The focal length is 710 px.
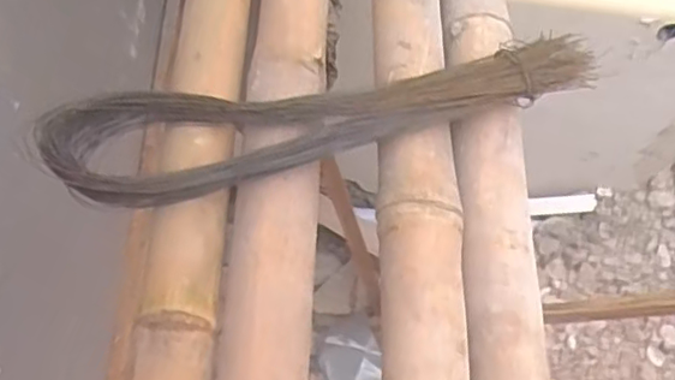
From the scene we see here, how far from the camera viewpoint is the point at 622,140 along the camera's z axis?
2.25 m

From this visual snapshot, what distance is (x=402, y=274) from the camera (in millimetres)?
492

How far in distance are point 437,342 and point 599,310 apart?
1362 millimetres

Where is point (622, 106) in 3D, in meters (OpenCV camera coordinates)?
(0.850, -0.249, 2.102)

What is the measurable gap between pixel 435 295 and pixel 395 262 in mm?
37

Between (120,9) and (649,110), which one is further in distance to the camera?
(649,110)

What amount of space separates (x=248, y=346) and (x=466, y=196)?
201 millimetres

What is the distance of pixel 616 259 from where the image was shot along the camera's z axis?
233.1cm

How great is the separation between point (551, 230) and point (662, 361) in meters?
0.54

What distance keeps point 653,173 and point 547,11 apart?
2.911ft

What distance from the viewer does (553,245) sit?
2412mm

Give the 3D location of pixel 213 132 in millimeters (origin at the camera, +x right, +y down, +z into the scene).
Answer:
(-94, -43, 536)

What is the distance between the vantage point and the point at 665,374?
7.399 feet

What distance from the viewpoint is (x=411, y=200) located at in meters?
0.51

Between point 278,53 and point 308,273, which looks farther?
point 278,53

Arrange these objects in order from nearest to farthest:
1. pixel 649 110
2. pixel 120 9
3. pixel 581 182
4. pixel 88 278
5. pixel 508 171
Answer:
pixel 508 171 → pixel 88 278 → pixel 120 9 → pixel 649 110 → pixel 581 182

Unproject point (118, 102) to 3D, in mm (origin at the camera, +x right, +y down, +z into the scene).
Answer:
(-162, -64, 520)

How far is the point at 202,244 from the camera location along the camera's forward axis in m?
0.50

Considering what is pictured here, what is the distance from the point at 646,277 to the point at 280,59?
205.5 cm

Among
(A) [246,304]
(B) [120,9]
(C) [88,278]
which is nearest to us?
(A) [246,304]

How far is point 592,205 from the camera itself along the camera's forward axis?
2401 millimetres

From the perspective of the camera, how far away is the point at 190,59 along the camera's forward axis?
555 mm

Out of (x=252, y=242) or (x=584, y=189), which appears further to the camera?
(x=584, y=189)
